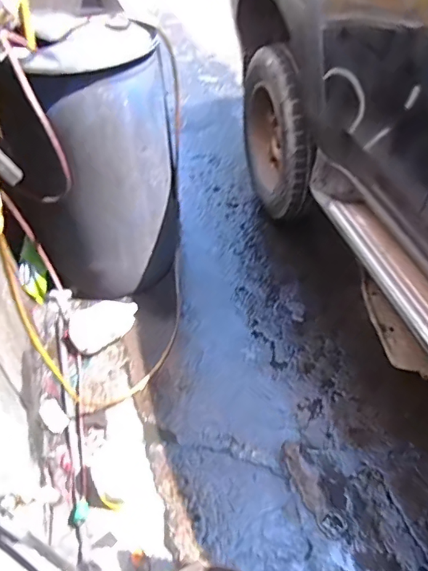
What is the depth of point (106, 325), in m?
1.721
